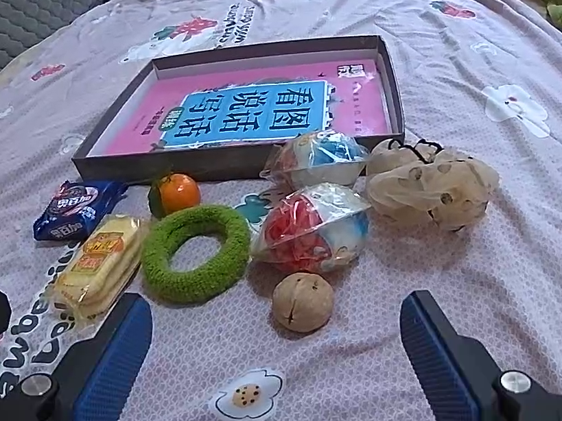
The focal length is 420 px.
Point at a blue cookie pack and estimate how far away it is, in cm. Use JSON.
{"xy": [77, 210], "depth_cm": 31.3}
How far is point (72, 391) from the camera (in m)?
0.072
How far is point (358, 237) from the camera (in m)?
0.238
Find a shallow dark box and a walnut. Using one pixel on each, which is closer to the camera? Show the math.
Shallow dark box: at (208, 162), depth ≈ 34.4 cm
Walnut: at (302, 302), depth ≈ 21.0 cm
Depths: 21.0 < 34.4
Answer: walnut
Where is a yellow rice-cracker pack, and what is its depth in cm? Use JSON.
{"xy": [101, 264], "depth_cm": 25.0}
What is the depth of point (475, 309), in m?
0.209
